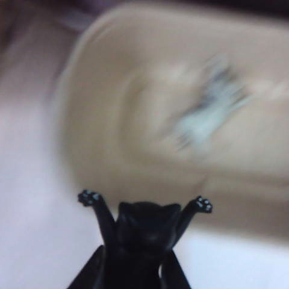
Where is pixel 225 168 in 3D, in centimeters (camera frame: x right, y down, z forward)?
(5.7, 1.7, 19.0)

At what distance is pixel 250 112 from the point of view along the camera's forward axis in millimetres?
189

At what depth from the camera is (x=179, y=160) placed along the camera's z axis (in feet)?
0.631

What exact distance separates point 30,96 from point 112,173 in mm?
82

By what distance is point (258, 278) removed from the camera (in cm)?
18.5

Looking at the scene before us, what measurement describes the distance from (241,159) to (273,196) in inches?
1.30

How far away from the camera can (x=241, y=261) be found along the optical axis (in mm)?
187

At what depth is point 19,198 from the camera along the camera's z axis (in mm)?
202

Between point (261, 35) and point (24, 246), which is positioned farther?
point (24, 246)

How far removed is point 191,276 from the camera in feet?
0.620

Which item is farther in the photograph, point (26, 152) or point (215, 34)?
point (26, 152)

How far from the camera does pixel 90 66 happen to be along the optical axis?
0.527 ft

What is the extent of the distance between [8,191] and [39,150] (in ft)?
0.118

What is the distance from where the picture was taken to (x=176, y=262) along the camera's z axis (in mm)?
88

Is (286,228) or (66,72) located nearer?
(66,72)

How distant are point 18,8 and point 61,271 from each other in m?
0.184

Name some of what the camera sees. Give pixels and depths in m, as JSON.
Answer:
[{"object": "tiny black creature", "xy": [143, 226], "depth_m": 0.088}]

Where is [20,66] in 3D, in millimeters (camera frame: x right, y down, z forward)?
(-90, -57, 206)
